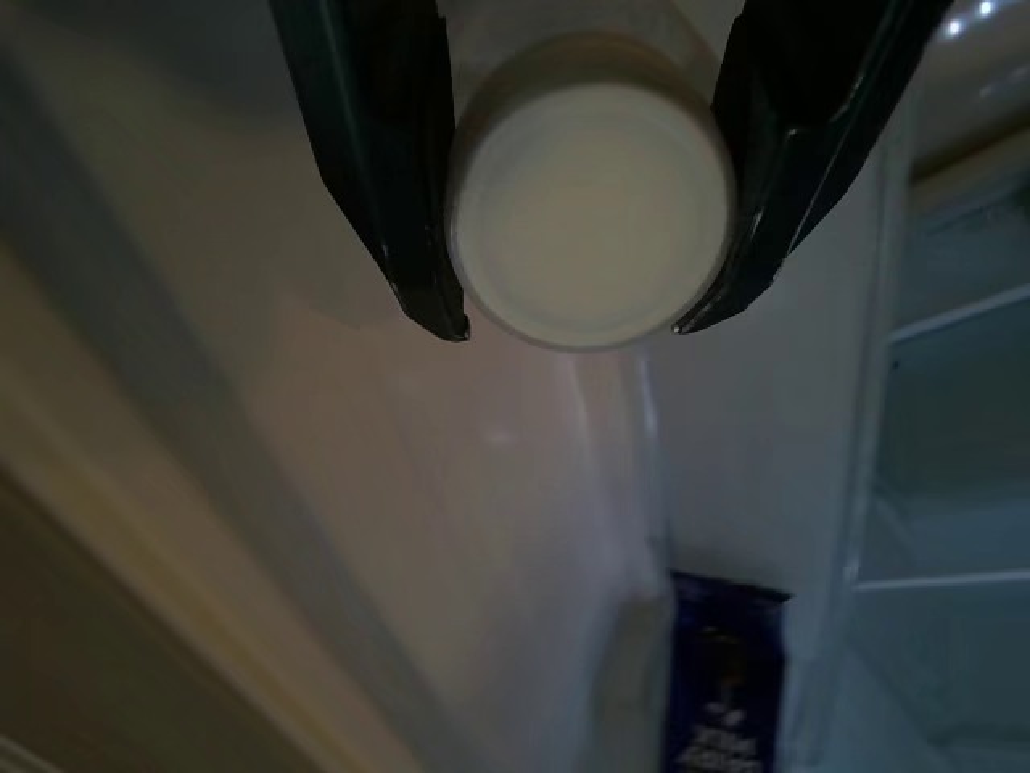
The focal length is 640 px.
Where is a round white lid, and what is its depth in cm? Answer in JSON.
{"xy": [591, 200], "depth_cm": 7.6}
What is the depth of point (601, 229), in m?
0.078
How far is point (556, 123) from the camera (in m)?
0.070
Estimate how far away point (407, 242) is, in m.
0.077
